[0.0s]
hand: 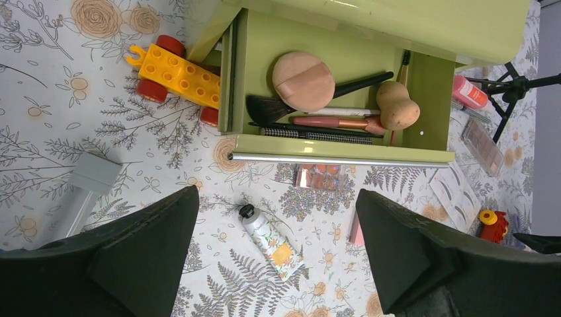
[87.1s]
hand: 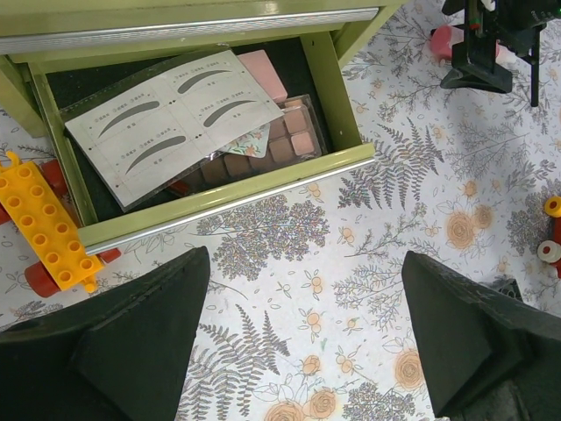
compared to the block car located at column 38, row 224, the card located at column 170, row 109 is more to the right in this shot.
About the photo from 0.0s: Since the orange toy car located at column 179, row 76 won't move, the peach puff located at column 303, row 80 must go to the left in the image to meet it.
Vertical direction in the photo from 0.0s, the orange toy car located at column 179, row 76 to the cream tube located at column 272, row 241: down.
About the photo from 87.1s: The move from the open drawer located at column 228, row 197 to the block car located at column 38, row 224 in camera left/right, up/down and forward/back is 13.6 centimeters left, 2.0 centimeters down and 1.4 centimeters back.
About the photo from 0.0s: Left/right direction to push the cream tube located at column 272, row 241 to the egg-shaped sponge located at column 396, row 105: right.
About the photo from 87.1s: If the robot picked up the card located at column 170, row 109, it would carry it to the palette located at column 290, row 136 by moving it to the right in the frame.
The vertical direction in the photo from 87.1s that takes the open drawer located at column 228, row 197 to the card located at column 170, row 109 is up.
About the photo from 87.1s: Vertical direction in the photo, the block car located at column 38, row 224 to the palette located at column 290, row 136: up.
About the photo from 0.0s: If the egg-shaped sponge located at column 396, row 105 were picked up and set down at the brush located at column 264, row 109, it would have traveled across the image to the left.
